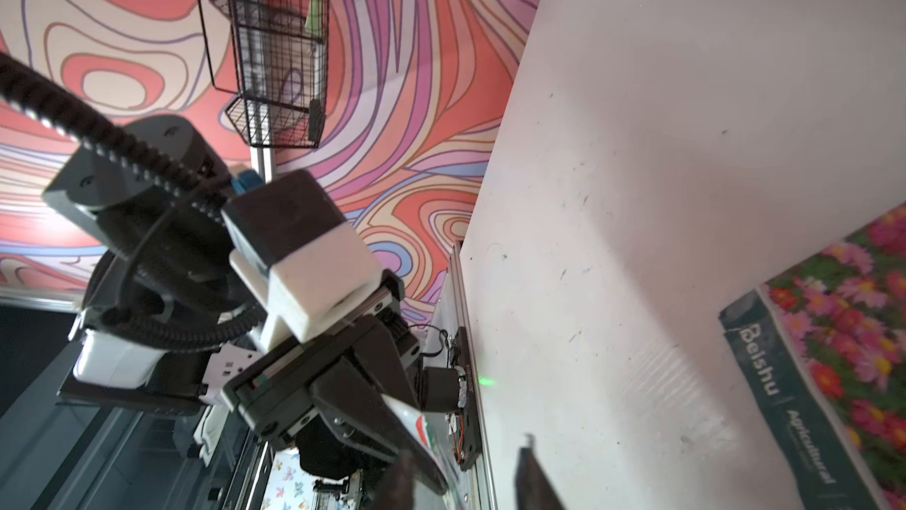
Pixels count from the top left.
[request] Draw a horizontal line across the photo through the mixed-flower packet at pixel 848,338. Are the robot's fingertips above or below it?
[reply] The robot's fingertips appear below the mixed-flower packet at pixel 848,338 in the photo.
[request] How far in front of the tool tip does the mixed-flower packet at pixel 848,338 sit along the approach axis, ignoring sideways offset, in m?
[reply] Roughly 0.038 m ahead of the tips.
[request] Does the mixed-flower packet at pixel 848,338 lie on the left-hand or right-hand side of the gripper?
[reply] Right, as far as I can tell.
